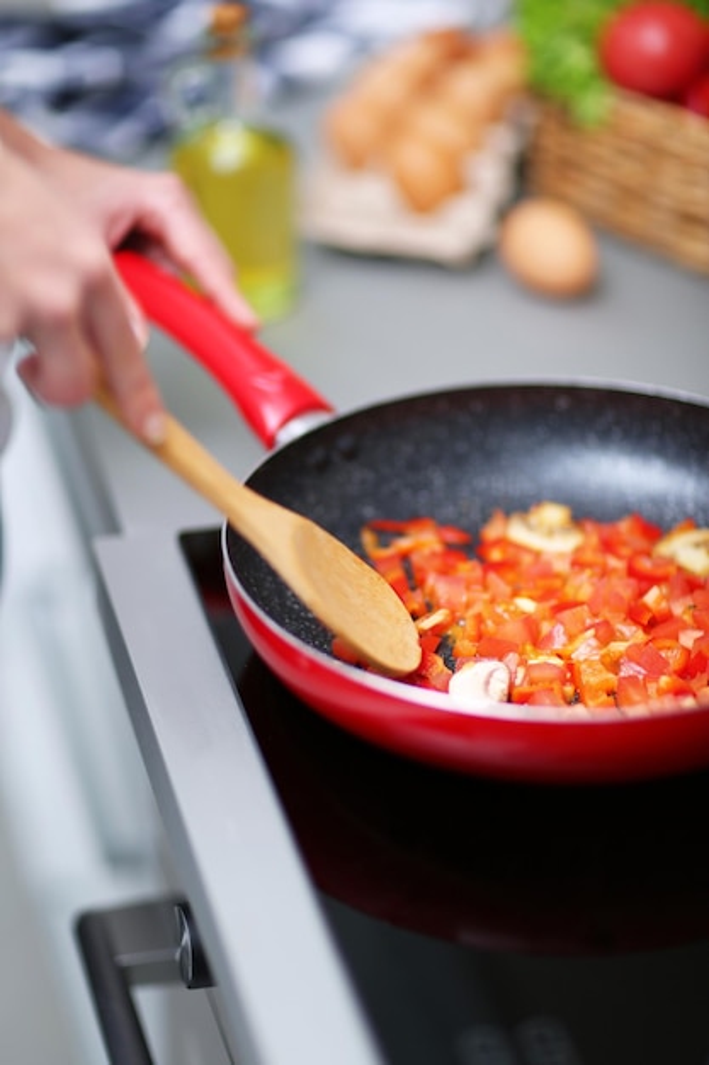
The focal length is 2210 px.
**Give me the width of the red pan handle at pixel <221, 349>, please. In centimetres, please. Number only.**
2.6

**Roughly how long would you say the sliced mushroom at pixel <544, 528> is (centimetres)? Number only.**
3.7

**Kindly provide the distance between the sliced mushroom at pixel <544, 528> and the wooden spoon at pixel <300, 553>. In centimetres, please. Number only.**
18.3

